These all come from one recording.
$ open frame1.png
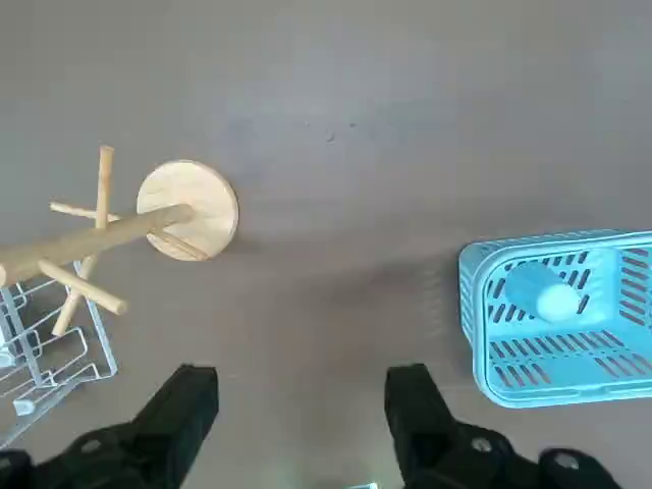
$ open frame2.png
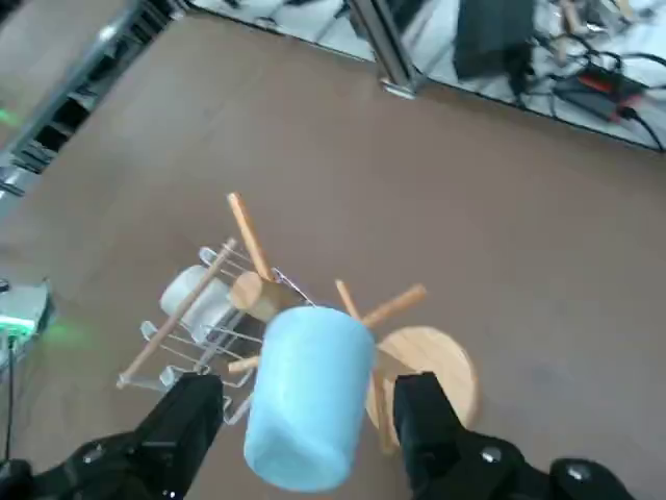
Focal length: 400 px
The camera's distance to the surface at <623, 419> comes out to 40 centimeters.
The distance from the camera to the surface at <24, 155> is 233 centimeters.
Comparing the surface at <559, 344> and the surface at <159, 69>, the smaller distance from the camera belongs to the surface at <559, 344>.
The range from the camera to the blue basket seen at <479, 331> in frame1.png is 47 centimeters.
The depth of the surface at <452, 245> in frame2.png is 58 centimeters.
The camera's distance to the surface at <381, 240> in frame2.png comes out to 64 centimeters.
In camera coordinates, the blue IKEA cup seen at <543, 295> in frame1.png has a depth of 52 centimeters.
